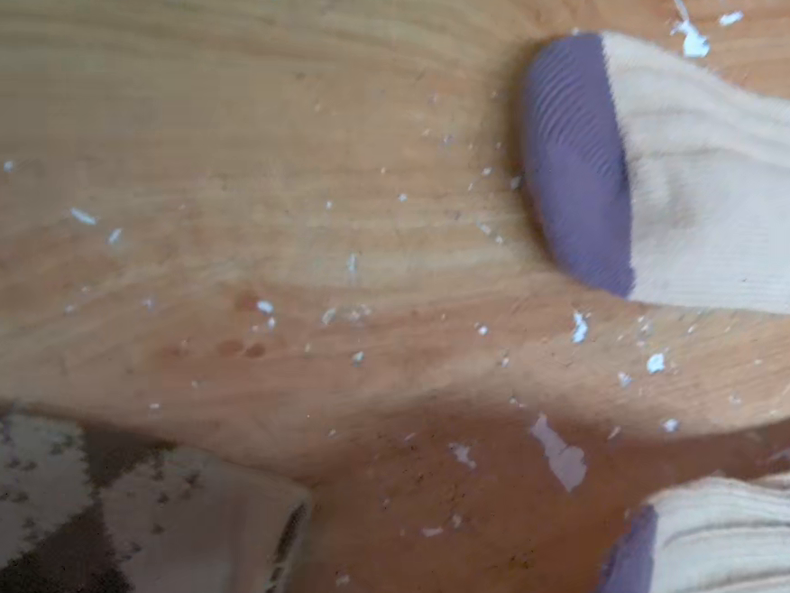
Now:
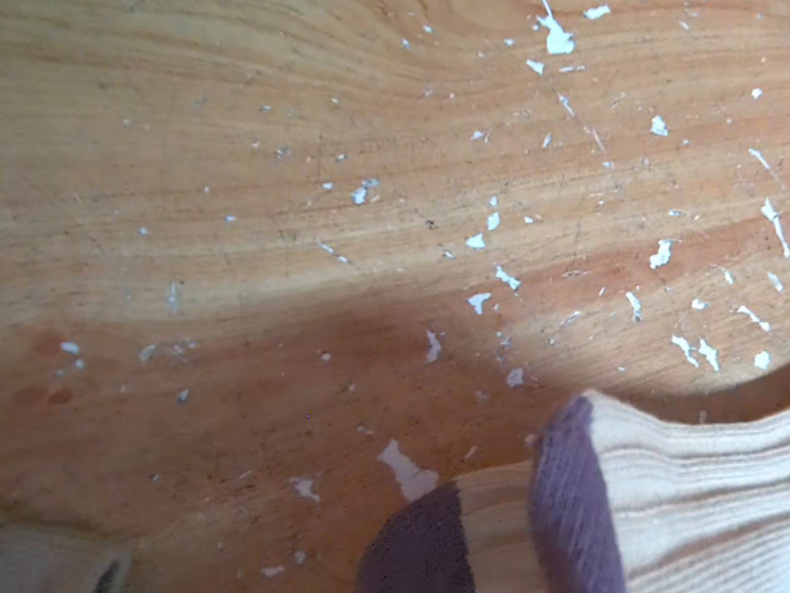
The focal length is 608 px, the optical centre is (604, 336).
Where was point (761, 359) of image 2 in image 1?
out of view
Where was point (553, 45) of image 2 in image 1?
[689, 48]
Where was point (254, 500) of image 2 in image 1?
[417, 461]
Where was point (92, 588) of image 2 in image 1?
[282, 528]
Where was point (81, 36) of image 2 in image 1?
[283, 33]
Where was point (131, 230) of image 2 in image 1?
[318, 204]
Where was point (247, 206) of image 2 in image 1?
[416, 187]
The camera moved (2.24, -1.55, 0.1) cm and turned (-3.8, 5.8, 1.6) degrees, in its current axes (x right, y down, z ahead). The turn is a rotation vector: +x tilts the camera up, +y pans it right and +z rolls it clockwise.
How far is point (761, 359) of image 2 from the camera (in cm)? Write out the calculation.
Same point in image 1: out of view, so can't triangulate
Depth: about 20.7 cm
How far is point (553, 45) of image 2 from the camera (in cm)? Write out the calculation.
Same point in image 1: (689, 48)
Lens distortion: small, but non-square pixels can throw off triangulation
Depth: about 19.8 cm
